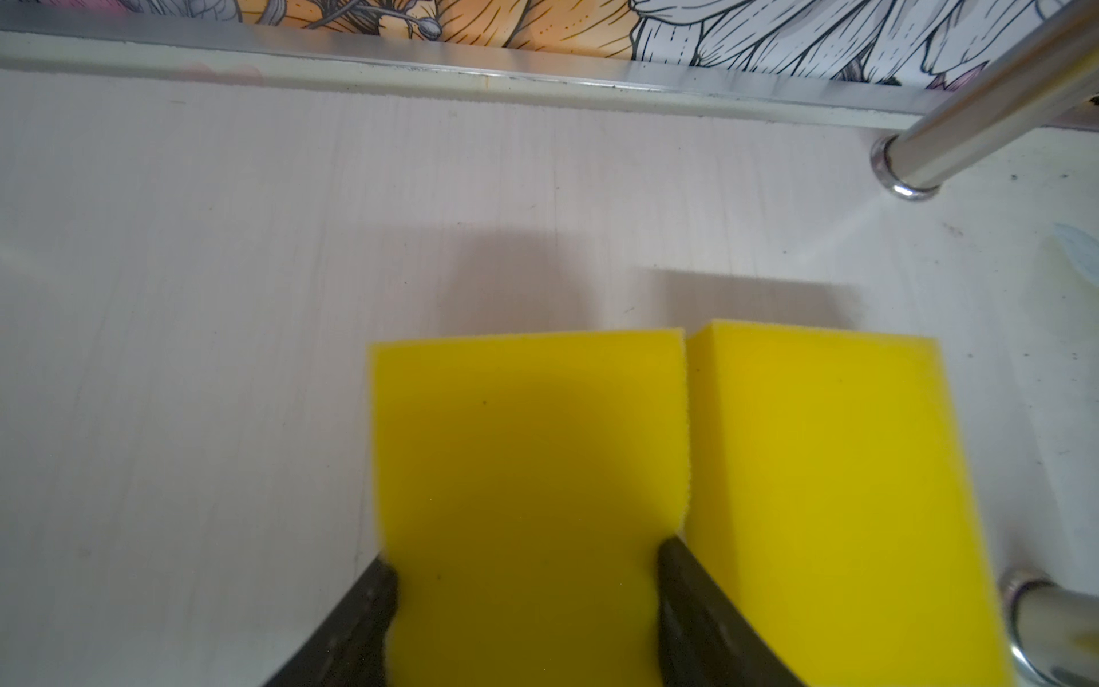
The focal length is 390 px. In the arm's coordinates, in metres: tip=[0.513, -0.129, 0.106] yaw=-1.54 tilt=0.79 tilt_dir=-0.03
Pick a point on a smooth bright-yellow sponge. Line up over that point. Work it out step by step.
Smooth bright-yellow sponge: pixel (532, 464)
Spot straight below the gripper: (527, 537)
Gap right in the image ≈ -0.001 m
Gap up in the image ≈ 0.019 m
Image right, in the arm's axes = (cos(yaw), sin(yaw)) = (cos(-1.54), sin(-1.54)) = (0.031, -1.000)
Image up, in the arm's axes = (-sin(yaw), cos(yaw)) = (1.000, 0.031)
Move = gap right · image right + gap up · image up = -0.001 · (0.031, -1.000) + 0.019 · (1.000, 0.031) = (0.019, 0.002) m
New position = tip + move = (0.513, -0.129) + (0.019, 0.002) = (0.532, -0.127) m
Distance to move = √(0.019² + 0.002²) = 0.019 m
Lined up before moving (within 0.02 m)? 0.019 < 0.02, so yes
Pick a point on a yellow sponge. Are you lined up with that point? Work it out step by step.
Yellow sponge: pixel (833, 530)
Spot straight below the gripper: (527, 537)
Gap right in the image ≈ 0.079 m
Gap up in the image ≈ 0.004 m
Image right, in the arm's axes = (cos(yaw), sin(yaw)) = (cos(-1.54), sin(-1.54)) = (0.031, -1.000)
Image up, in the arm's axes = (-sin(yaw), cos(yaw)) = (1.000, 0.031)
Move = gap right · image right + gap up · image up = 0.079 · (0.031, -1.000) + 0.004 · (1.000, 0.031) = (0.006, -0.079) m
New position = tip + move = (0.513, -0.129) + (0.006, -0.079) = (0.519, -0.208) m
Distance to move = √(0.006² + (-0.079)²) = 0.079 m
Lined up (within 0.02 m)? 0.079 ≥ 0.02, so no
